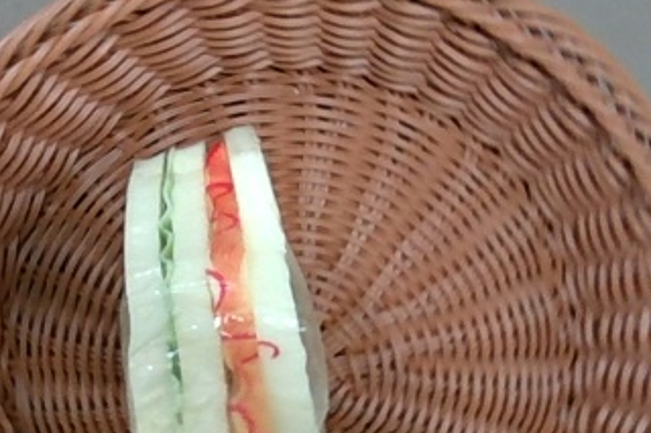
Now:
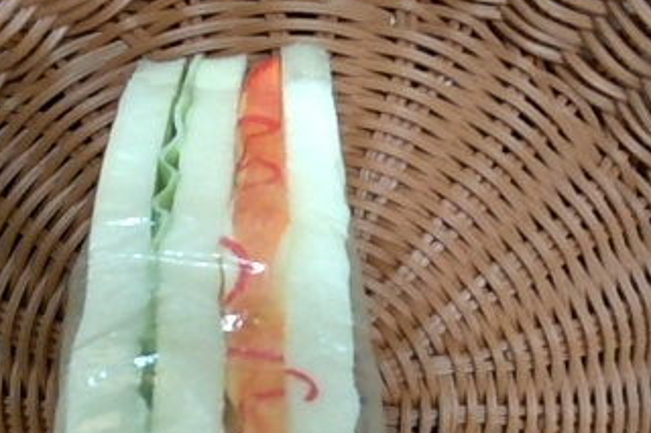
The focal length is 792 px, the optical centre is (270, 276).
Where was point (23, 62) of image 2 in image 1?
[55, 178]
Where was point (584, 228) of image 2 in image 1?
[462, 200]
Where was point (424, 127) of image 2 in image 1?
[335, 157]
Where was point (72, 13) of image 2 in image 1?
[80, 139]
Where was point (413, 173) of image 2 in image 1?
[336, 190]
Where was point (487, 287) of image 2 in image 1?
[403, 257]
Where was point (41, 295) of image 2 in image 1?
[102, 333]
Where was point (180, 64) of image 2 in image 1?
[161, 158]
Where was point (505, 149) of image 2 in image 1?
[395, 159]
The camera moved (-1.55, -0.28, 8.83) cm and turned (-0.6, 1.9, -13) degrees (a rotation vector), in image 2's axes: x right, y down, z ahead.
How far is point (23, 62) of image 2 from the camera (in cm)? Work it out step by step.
Same point in image 1: (55, 178)
Lens distortion: small
With the camera's turn undone = (55, 178) rotated by (0.6, -1.9, 13) degrees = (55, 119)
Shift in y = 119 − 62 = 57 px
Pixels from centre = 119 − 276 = -157 px
Depth = (focal length × move down − pixels from centre × move ahead) ÷ shift = (792 × (-0.28) − (-157) × 8.83) ÷ 57 = (-221.76 − (-1386.31)) ÷ 57 = 1164.55 ÷ 57 = 20.4 cm
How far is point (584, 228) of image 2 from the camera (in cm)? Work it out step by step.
Same point in image 1: (462, 200)
Lens distortion: small
With the camera's turn undone = (462, 200) rotated by (0.6, -1.9, 13) degrees = (448, 234)
Shift in x = 448 − 584 = -136 px
Pixels from centre = 448 − 270 = 178 px
Depth = (focal length × move right − pixels from centre × move ahead) ÷ shift = (792 × (-1.55) − 178 × 8.83) ÷ (-136) = (-1227.6 − 1571.74) ÷ (-136) = -2799.34 ÷ (-136) = 20.6 cm
